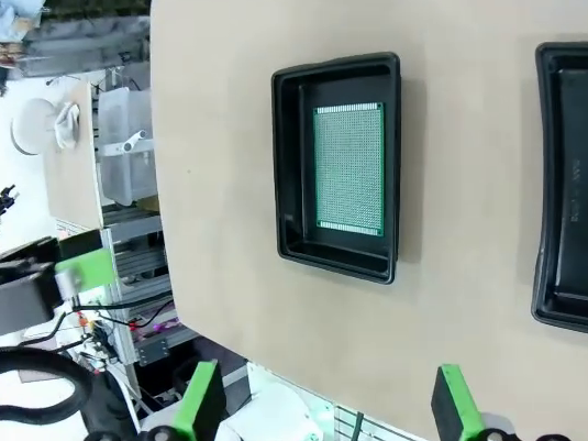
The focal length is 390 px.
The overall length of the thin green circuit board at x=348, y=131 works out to 120 mm.
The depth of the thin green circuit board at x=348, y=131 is 348 mm.
